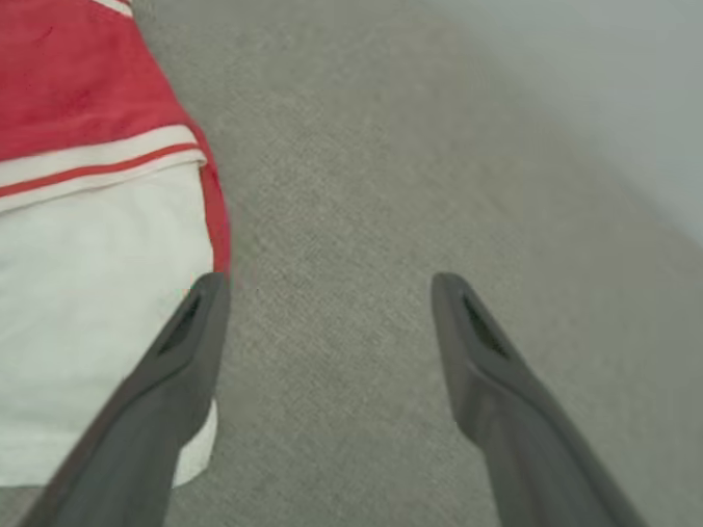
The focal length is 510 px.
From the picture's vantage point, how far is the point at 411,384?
0.227m

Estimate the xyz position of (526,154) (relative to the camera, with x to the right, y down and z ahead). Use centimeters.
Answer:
(10.9, -6.8, 32.3)

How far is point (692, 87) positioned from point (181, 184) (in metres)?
0.447

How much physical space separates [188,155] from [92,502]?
158 mm

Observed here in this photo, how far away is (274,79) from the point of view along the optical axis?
25.8 centimetres

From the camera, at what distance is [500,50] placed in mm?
497

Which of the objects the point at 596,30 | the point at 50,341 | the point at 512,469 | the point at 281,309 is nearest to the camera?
the point at 512,469

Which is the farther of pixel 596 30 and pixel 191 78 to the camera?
pixel 596 30

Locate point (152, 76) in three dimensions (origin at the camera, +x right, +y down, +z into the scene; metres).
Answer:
(-0.085, -0.080, 0.210)

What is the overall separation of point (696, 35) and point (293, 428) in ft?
1.447

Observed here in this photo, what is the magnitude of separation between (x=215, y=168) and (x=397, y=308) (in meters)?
0.104

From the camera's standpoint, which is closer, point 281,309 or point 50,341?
point 50,341

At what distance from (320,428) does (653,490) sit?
18.4 centimetres

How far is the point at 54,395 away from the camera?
0.160 metres

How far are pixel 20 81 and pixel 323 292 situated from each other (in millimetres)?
142

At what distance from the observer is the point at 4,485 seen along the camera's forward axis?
16.0 cm

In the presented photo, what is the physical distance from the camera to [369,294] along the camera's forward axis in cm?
23.3

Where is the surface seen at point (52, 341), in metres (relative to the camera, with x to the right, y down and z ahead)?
(-0.096, 0.025, 0.158)

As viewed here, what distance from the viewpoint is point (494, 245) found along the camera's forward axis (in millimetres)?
278

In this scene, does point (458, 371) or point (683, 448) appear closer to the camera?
point (458, 371)

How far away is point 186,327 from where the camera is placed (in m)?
0.093

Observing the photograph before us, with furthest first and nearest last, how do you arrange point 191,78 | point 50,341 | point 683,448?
point 683,448
point 191,78
point 50,341

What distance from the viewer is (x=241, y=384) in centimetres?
19.8
